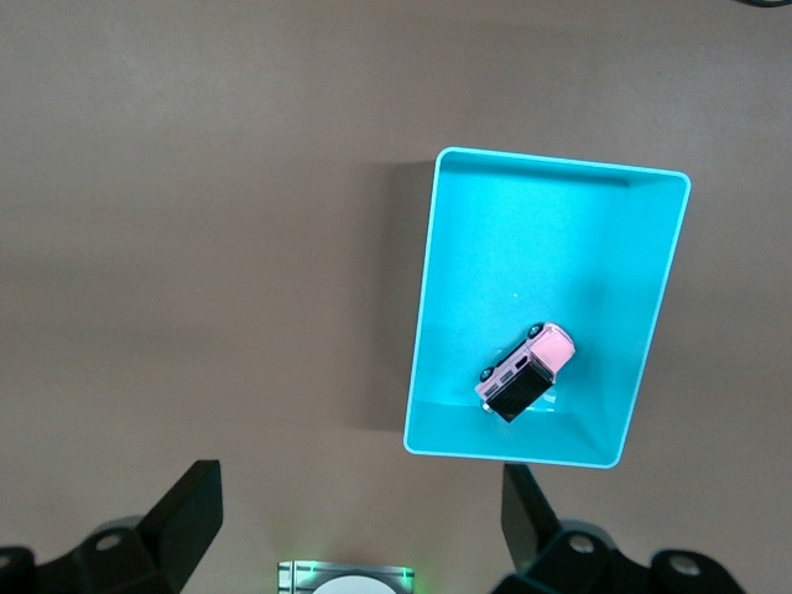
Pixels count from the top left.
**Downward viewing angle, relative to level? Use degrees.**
75°

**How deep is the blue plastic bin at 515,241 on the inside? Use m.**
0.100 m

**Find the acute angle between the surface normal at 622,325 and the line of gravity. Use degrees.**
83°

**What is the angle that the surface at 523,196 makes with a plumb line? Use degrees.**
90°

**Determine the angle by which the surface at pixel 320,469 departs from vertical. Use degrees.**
90°

